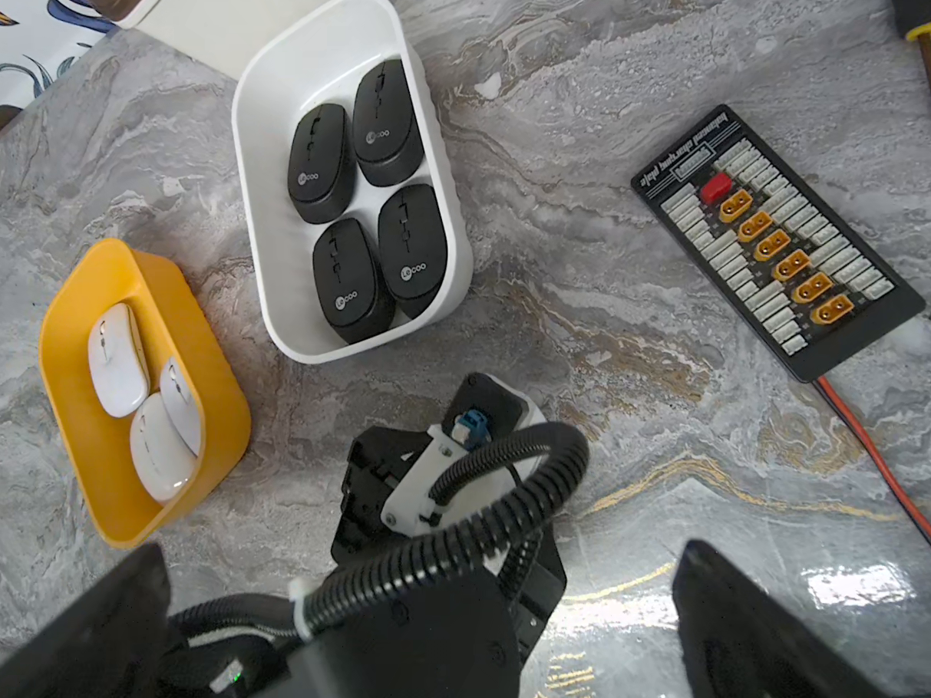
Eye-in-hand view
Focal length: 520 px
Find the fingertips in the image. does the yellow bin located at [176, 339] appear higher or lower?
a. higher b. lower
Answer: a
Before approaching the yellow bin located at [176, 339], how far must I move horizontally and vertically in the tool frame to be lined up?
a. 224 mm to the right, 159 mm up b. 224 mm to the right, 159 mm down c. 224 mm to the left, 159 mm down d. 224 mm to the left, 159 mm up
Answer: c
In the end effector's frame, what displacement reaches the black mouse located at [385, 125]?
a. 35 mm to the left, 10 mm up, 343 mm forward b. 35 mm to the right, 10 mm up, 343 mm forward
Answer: a
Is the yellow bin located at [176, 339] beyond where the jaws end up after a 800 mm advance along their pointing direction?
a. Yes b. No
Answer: b
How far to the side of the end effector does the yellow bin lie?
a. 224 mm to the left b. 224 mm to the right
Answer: a
